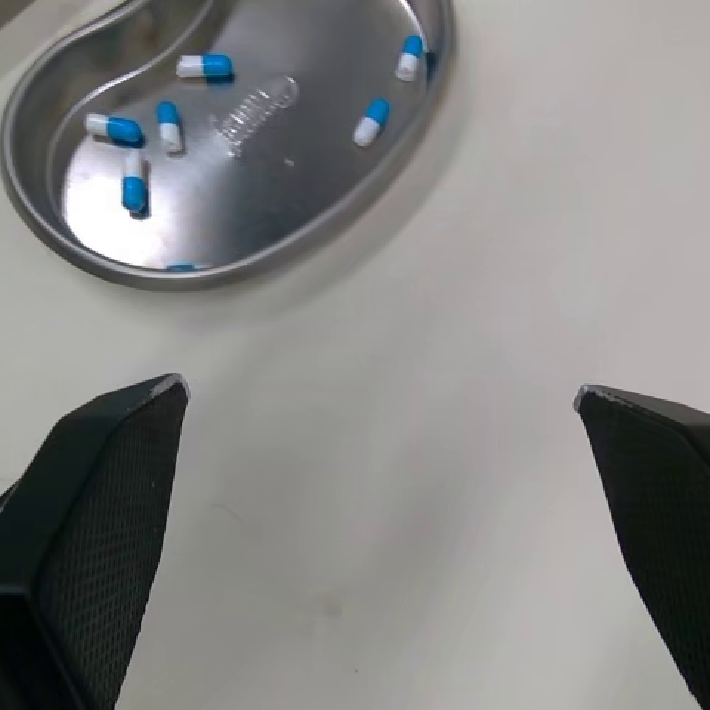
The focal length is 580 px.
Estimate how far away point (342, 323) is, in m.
0.209
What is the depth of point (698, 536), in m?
0.069
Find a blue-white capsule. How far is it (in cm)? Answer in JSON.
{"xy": [411, 52], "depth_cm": 22.6}
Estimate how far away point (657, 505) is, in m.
0.078
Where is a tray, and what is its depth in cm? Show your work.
Pixel: (258, 191)
Edges: (2, 144), (416, 144)
Apparent size = 416 − 2 = 414 px
Real size ≈ 14.3 cm
Distance from the camera = focal length × real size ÷ apparent size = 580 × 14.3 ÷ 414 = 20.0 cm
